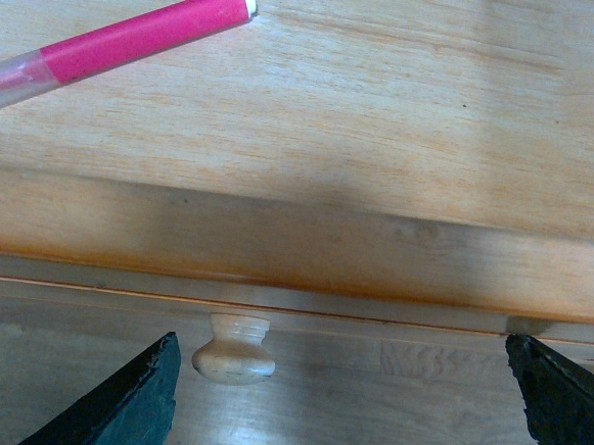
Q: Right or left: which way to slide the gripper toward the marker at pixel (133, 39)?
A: Left, as far as I can tell.
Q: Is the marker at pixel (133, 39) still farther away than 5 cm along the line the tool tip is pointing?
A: yes
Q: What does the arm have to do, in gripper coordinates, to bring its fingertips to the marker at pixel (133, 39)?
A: Shift 7.6 cm left, 6.2 cm up and 10.3 cm forward.
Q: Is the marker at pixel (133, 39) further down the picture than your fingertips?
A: No.
